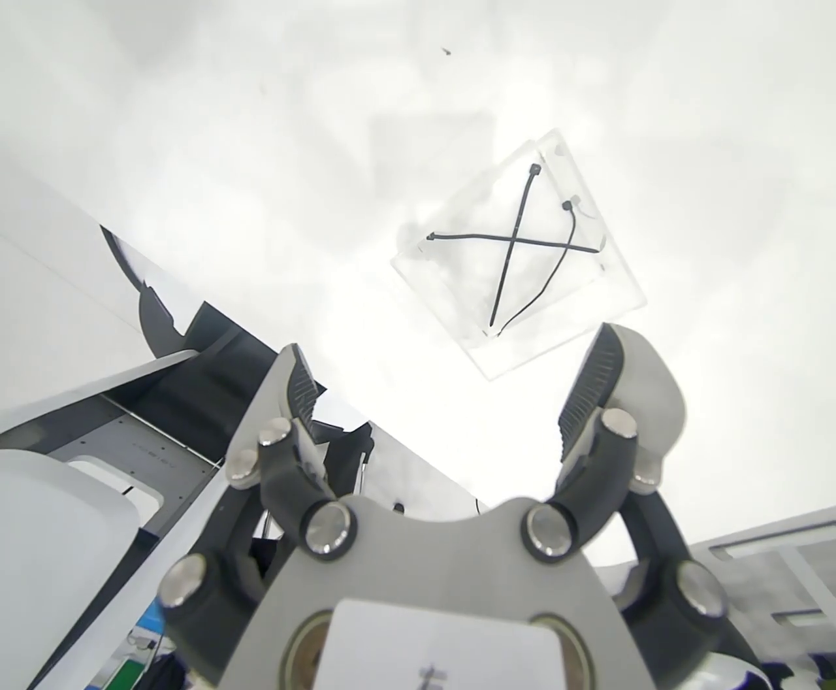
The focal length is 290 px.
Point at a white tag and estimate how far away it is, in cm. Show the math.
Pixel: (375, 645)
Endpoints: (325, 644), (560, 644)
Span in pixels = 560 - 325 = 235 px
Physical span: about 3.7 cm
Depth = focal length * physical span / span in pixels = 290 * 3.7 / 235 = 4.6 cm
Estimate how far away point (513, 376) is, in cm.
22.3
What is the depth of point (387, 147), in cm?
16.3
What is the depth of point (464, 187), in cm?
16.7
